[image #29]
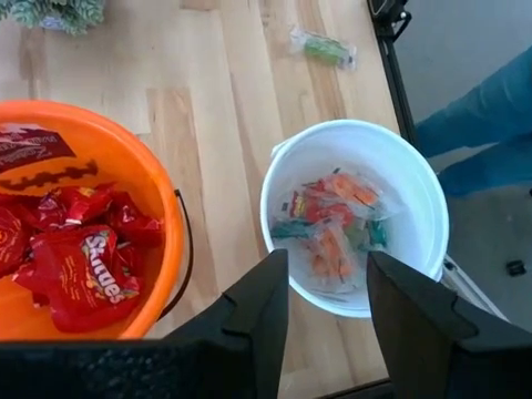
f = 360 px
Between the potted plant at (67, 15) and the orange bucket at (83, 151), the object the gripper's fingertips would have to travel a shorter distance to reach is the orange bucket.
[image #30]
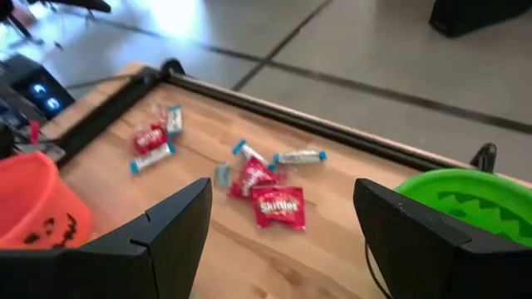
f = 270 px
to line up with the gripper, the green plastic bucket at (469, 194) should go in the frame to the left.
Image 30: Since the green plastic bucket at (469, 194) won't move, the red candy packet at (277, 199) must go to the right in the image to meet it.
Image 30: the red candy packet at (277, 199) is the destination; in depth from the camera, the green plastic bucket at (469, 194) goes farther
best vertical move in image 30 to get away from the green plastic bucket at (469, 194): up
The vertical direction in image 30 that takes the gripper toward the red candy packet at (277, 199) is down.
